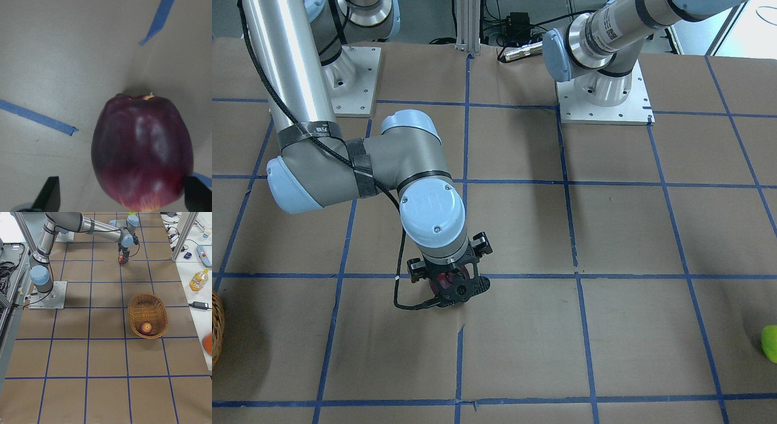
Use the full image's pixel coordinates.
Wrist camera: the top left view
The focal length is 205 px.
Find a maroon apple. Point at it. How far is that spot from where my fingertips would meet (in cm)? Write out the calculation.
Where the fingertips would meet: pixel (120, 179), depth ~ 16.0 cm
Maroon apple: pixel (142, 150), depth ~ 13.5 cm
Ahead = object depth - fingertip depth = 13.5 - 16.0 = -2.5 cm
Right of the fingertips ~ 1.2 cm
Down from the fingertips ~ -2.8 cm
Total distance = sqrt(ahead**2 + right**2 + down**2) = sqrt((-2.5)**2 + 1.2**2 + (-2.8)**2) = 3.9 cm
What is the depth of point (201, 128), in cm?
19.0
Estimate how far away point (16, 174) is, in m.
0.23
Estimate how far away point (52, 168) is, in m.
0.22
